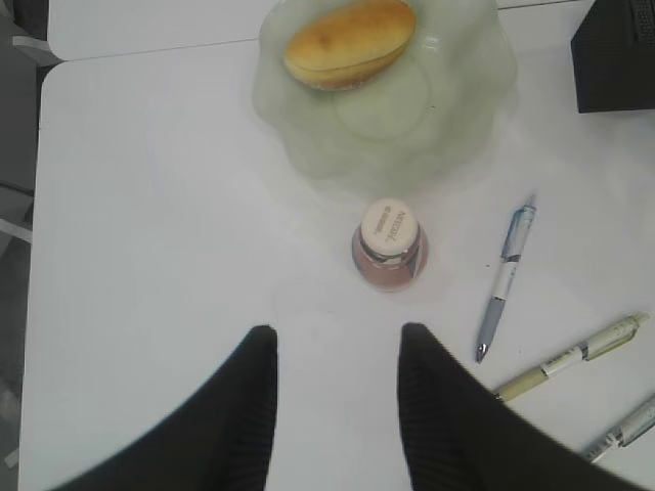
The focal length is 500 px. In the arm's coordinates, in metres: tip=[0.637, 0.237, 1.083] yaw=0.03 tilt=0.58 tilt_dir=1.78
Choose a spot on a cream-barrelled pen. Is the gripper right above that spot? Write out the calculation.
Cream-barrelled pen: at (619, 332)
Spot straight below the gripper: (374, 340)
Offset right in the image ≈ 0.192 m
Offset up in the image ≈ 0.010 m
Image right, in the arm's axes = (cos(yaw), sin(yaw)) = (cos(0.03), sin(0.03)) = (1.000, 0.030)
Image up, in the arm's axes = (-sin(yaw), cos(yaw)) = (-0.030, 1.000)
Move = offset right * image right + offset up * image up = 0.192 * (1.000, 0.030) + 0.010 * (-0.030, 1.000) = (0.192, 0.016) m
Goal = tip + move = (0.637, 0.237) + (0.192, 0.016) = (0.829, 0.253) m
Distance to move = sqrt(0.192^2 + 0.016^2) = 0.193 m
Lined up (within 0.02 m)? 0.193 >= 0.02, so no
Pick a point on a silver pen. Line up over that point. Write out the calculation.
Silver pen: at (522, 220)
Spot straight below the gripper: (374, 340)
Offset right in the image ≈ 0.124 m
Offset up in the image ≈ 0.101 m
Image right, in the arm's axes = (cos(yaw), sin(yaw)) = (cos(0.03), sin(0.03)) = (1.000, 0.030)
Image up, in the arm's axes = (-sin(yaw), cos(yaw)) = (-0.030, 1.000)
Move = offset right * image right + offset up * image up = 0.124 * (1.000, 0.030) + 0.101 * (-0.030, 1.000) = (0.121, 0.105) m
Goal = tip + move = (0.637, 0.237) + (0.121, 0.105) = (0.758, 0.342) m
Distance to move = sqrt(0.121^2 + 0.105^2) = 0.160 m
Lined up to begin with (within 0.02 m)? 0.160 >= 0.02, so no
